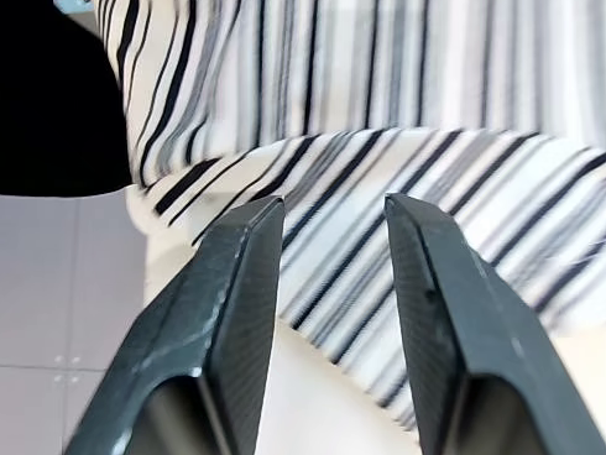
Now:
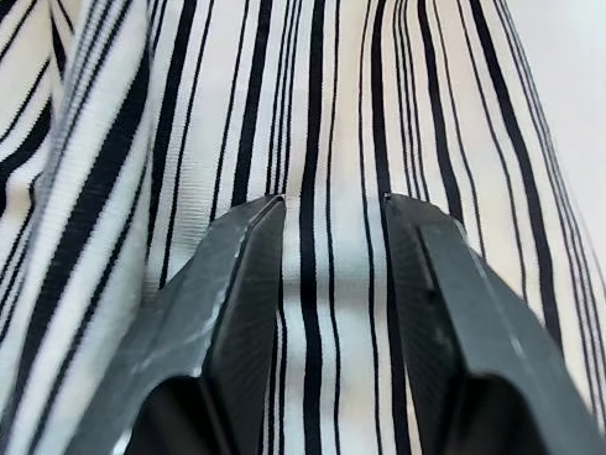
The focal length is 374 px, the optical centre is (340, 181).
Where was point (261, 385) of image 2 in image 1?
on the gripper
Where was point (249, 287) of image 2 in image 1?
on the gripper
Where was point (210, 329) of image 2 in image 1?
on the gripper
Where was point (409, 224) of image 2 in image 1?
on the gripper
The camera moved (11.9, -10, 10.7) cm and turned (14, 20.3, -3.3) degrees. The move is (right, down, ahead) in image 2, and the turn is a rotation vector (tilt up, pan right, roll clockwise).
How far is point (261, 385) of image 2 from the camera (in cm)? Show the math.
Match in image 1: it moves with the camera, so can't triangulate
Depth by eye: about 7.2 cm
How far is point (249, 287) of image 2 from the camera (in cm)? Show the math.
Match in image 1: it moves with the camera, so can't triangulate
Depth by eye: about 6.8 cm
